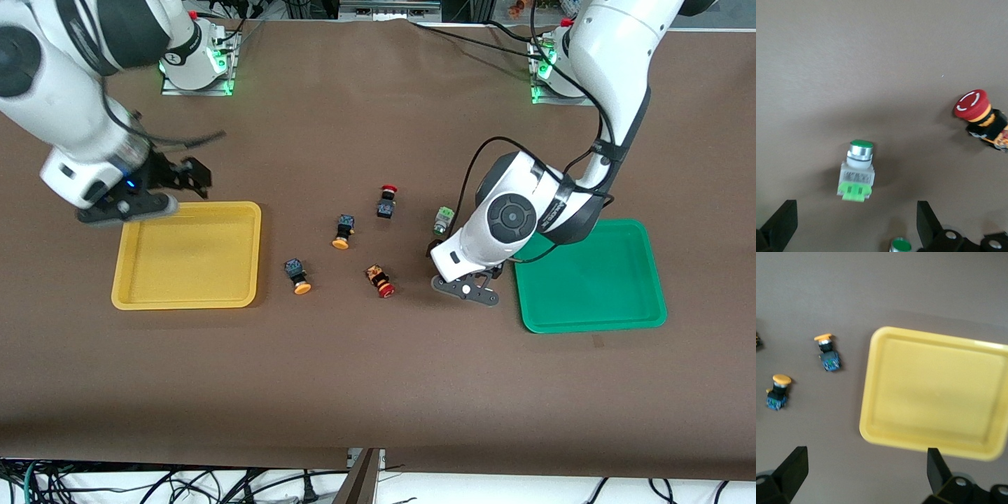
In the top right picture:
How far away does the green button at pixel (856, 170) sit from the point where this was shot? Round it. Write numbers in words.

Twenty-two centimetres

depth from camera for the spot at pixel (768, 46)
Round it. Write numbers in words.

Twenty-one centimetres

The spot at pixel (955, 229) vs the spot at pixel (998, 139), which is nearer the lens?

The spot at pixel (998, 139)

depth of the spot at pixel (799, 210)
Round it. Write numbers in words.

Twenty-four centimetres

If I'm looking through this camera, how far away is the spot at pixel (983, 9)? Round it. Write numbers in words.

Twenty-five centimetres

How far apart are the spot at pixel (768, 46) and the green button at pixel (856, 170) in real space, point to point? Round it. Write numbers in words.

Sixteen centimetres

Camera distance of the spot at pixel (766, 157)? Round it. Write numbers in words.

Twenty-three centimetres

